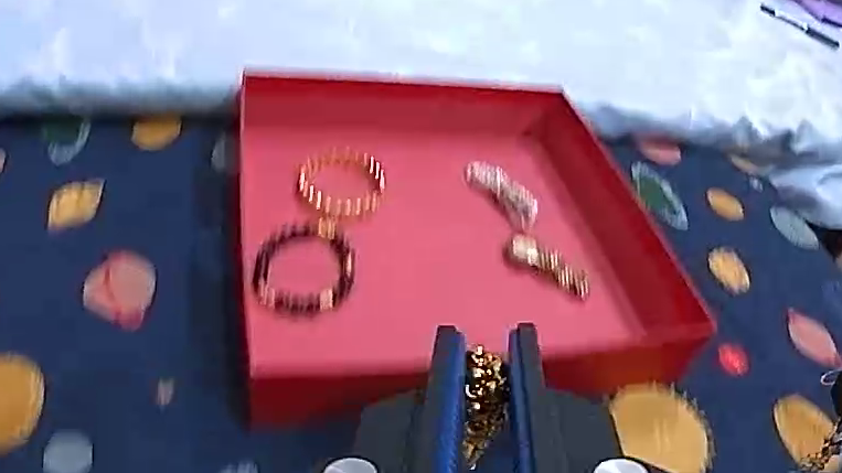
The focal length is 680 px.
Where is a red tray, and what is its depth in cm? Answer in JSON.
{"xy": [432, 266], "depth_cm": 40.0}
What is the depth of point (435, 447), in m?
0.09
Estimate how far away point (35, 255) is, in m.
0.32
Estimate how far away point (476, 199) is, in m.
0.46
